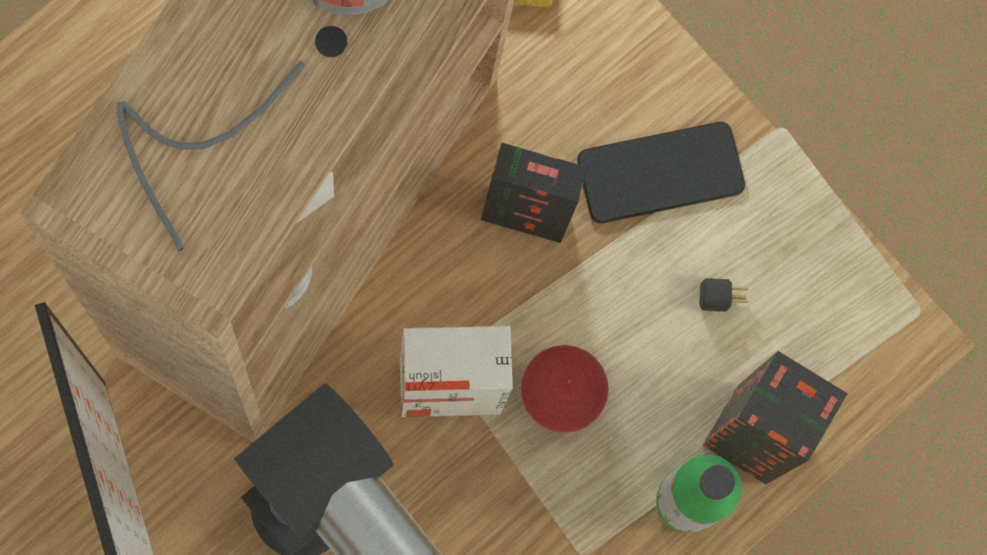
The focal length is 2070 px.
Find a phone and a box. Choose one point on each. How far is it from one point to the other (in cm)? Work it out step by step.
Phone: at (661, 172), depth ≈ 207.1 cm
Box: at (533, 193), depth ≈ 190.5 cm
Offset across the image ≈ 13.5 cm
Depth offset = 207.1 - 190.5 = 16.6 cm
Total distance = √(offset across the image² + depth offset²) = √(13.5² + 16.6²) = 21.4 cm
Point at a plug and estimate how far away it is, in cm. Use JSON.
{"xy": [719, 294], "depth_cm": 202.8}
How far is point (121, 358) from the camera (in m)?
1.990
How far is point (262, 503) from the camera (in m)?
1.855
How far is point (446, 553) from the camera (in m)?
1.988
